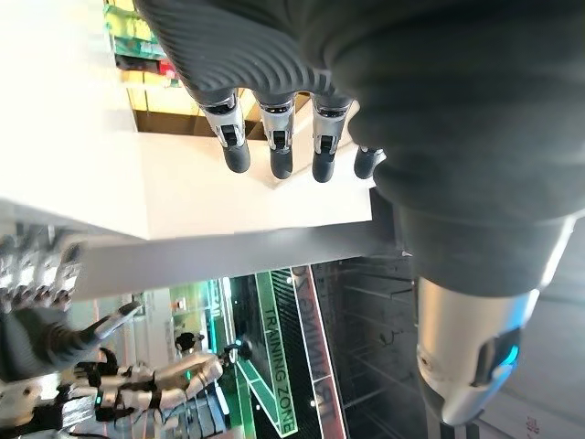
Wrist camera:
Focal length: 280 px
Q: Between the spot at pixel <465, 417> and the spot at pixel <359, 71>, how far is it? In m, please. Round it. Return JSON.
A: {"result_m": 0.15}
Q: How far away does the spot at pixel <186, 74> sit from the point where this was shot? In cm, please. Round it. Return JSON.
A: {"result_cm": 10}
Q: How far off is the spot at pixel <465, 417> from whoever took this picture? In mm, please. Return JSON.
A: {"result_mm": 128}
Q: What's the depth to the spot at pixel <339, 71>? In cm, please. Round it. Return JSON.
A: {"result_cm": 7}
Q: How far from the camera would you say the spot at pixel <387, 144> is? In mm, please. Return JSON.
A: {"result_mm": 68}
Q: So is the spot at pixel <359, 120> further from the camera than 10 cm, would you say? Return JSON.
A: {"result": false}
